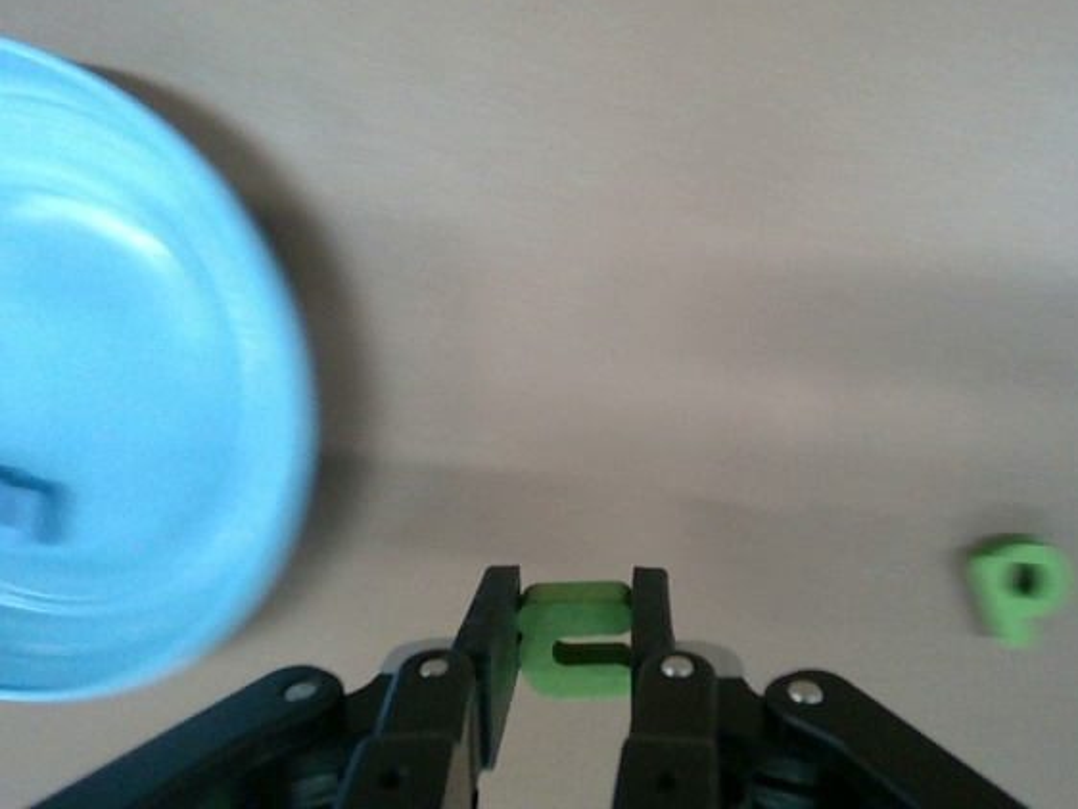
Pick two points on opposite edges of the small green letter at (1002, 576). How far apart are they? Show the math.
Physical span ≈ 2.9 cm
Edge pixels: (972, 553), (1050, 612)
Span in the image = √((1050 − 972)² + (612 − 553)²) = 98 px
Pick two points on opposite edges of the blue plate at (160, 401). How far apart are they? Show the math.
Physical span ≈ 16.3 cm
Edge pixels: (158, 119), (158, 675)
Span in the image = 675 − 119 = 556 px
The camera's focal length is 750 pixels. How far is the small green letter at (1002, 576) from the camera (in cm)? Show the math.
Distance from the camera = focal length × physical span / span in the image = 750 × 2.9 / 98 = 22.2 cm
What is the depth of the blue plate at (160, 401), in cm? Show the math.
Distance from the camera = focal length × physical span / span in the image = 750 × 16.3 / 556 = 22.0 cm
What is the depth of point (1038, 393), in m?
0.218
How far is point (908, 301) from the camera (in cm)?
21.6
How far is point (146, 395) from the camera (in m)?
0.231
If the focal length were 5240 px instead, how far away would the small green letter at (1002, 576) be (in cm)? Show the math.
Distance from the camera = focal length × physical span / span in the image = 5240 × 2.9 / 98 = 155.1 cm
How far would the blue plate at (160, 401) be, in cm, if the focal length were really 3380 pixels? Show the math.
Distance from the camera = focal length × physical span / span in the image = 3380 × 16.3 / 556 = 99.1 cm
